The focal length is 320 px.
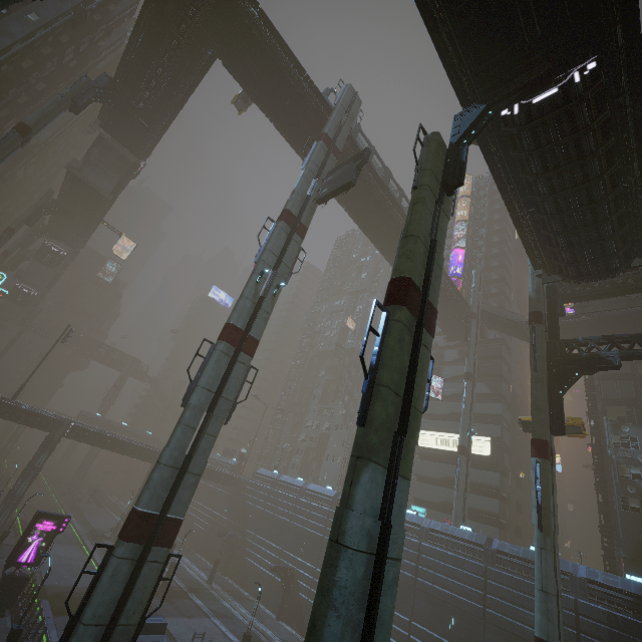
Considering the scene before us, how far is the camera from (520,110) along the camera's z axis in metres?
13.0

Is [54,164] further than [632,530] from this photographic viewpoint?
Yes

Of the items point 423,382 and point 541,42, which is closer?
point 423,382

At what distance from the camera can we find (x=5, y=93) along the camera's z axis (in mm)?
32031

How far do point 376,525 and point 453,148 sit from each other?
1364 centimetres

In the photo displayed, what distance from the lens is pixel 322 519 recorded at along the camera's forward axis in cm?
3928

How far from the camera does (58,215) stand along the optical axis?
5016 cm

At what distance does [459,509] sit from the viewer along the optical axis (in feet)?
108

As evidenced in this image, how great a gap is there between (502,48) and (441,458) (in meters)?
47.1

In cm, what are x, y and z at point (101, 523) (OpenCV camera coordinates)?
(-3365, 3103, 4928)

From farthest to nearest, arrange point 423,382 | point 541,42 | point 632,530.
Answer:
point 632,530 > point 541,42 > point 423,382

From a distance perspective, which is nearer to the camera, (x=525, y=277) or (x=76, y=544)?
(x=76, y=544)

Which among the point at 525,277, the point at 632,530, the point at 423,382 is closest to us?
the point at 423,382

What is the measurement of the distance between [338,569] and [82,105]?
4170cm

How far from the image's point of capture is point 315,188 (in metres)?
23.8

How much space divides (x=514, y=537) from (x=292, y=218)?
47337 millimetres

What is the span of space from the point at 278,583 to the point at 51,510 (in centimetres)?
4021

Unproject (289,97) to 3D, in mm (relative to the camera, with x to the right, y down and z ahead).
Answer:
(-2752, -19436, 27953)

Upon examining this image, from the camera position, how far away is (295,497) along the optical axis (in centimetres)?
4384

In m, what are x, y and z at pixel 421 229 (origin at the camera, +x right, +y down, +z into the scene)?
(3.47, -3.16, 11.05)

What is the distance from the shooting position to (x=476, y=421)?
46156 millimetres

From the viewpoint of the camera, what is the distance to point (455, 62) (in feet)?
44.1

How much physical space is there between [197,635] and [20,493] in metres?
24.8
